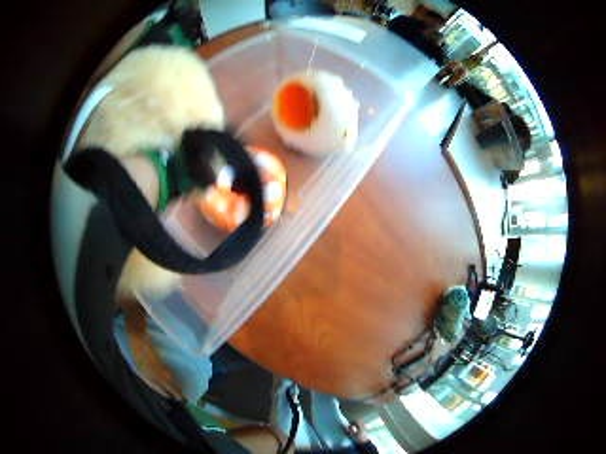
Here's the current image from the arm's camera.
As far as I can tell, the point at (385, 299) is 216 mm from the camera.
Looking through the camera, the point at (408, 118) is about 242 mm away.
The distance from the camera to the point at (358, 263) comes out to 213 mm.
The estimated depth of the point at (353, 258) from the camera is 212 mm.
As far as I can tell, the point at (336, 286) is 206 mm from the camera.
